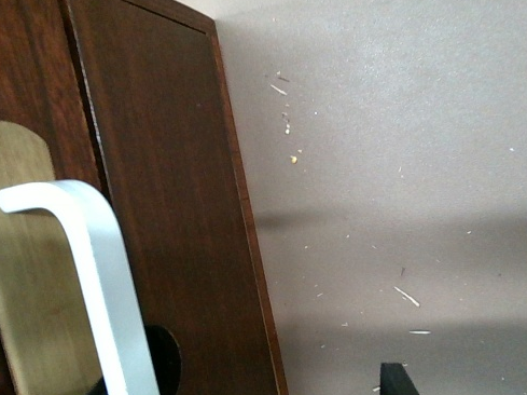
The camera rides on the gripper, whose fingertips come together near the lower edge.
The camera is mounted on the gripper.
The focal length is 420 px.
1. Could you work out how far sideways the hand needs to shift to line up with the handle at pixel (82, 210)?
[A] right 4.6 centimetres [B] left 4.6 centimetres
B
